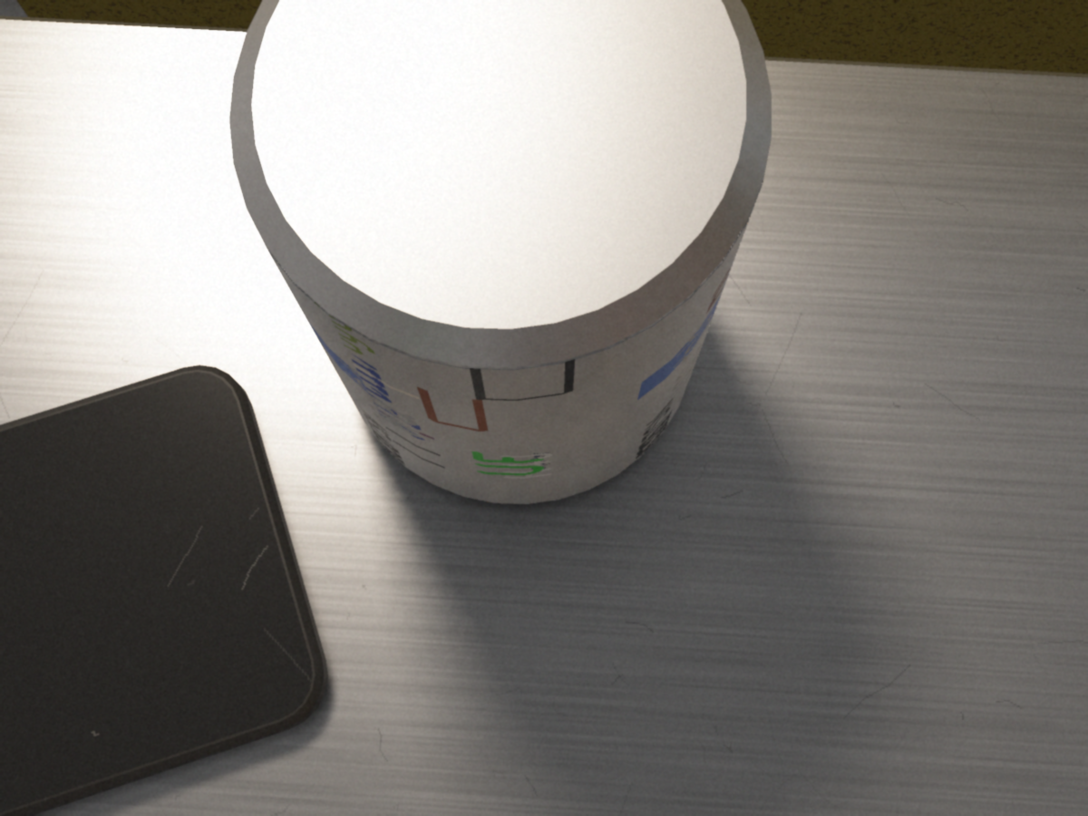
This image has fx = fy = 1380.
Input: Give me the depth of the can at <505, 216>. [inches]
Output: 7.1
Input: Which is farther from the spot the photo was taken from, the surface at <592, 261> or the surface at <169, 611>?
Output: surface at <169, 611>
Input: Which of the surface at <370, 71> and the surface at <14, 39> is at the greater distance from the camera?
Output: surface at <14, 39>
Input: Give me the range from the camera to the surface at <484, 150>. [inches]
Output: 7.2
